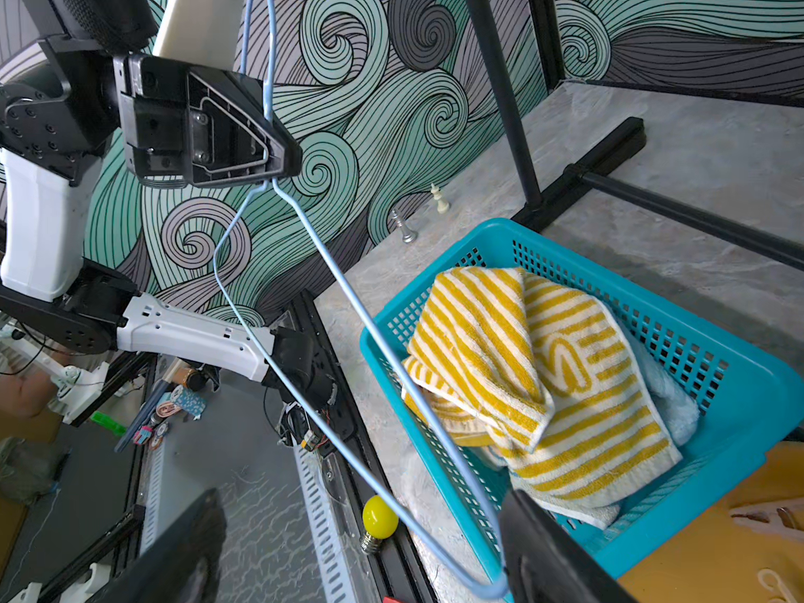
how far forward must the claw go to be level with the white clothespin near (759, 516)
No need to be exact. 12 cm along the approach axis.
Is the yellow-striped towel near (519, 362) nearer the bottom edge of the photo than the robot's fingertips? No.
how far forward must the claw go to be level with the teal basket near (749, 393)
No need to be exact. 16 cm along the approach axis.
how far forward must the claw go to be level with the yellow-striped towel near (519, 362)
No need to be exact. 21 cm along the approach axis.
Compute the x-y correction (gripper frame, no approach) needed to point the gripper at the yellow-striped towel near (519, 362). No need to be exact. It's 15 cm right and 10 cm down in the gripper's frame.
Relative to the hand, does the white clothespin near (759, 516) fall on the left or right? Right.
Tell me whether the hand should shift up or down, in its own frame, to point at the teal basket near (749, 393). For pointing at the teal basket near (749, 393), the required vertical shift in the gripper's own frame is down.
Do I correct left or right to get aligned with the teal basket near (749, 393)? From what I can see, right.
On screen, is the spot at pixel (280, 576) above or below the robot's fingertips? In the image, the spot at pixel (280, 576) is below the robot's fingertips.
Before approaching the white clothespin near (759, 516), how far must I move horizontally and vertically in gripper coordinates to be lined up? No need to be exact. Aligning the claw with the white clothespin near (759, 516) in the gripper's own frame takes 32 cm right and 18 cm down.
